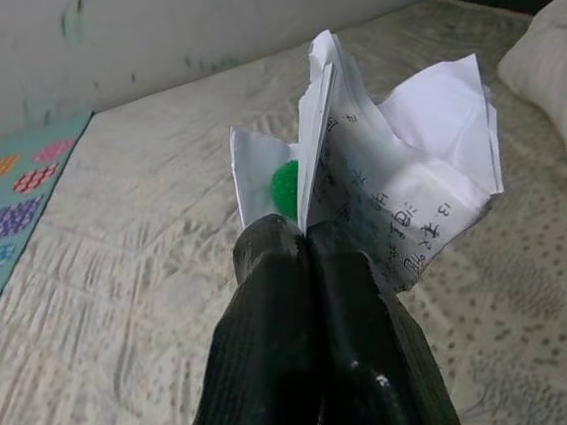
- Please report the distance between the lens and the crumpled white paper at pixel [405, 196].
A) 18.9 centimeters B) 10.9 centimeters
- B
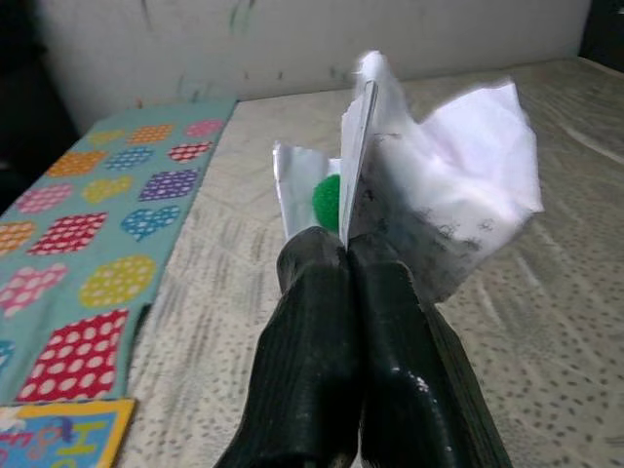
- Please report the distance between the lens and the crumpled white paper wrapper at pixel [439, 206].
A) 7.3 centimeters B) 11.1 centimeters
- B
